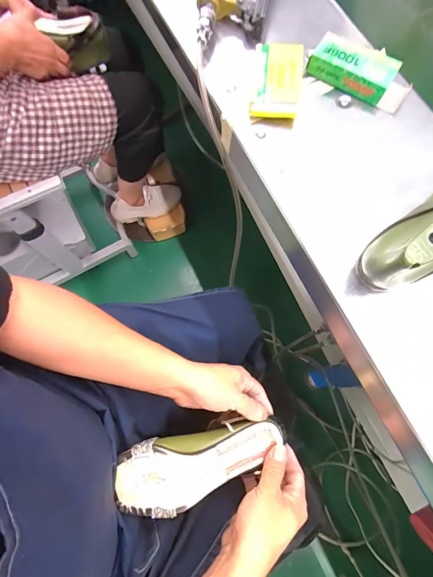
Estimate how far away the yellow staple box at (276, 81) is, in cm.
41.6
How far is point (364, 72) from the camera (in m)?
0.391
